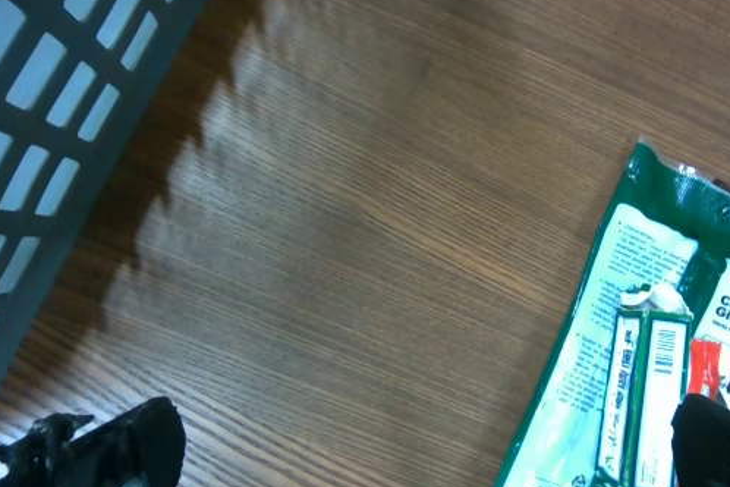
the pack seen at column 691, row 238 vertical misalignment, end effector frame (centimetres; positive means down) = 4.0
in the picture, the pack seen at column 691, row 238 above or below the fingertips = above
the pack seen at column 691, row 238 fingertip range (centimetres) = 23.9
